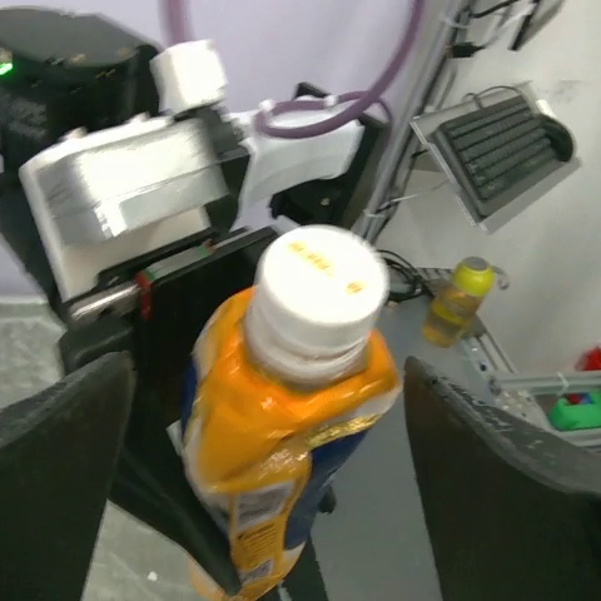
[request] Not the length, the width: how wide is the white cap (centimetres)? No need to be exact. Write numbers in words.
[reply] three centimetres
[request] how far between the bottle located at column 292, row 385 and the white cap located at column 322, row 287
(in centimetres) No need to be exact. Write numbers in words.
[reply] three centimetres
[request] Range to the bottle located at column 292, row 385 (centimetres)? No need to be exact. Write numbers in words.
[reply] fourteen centimetres
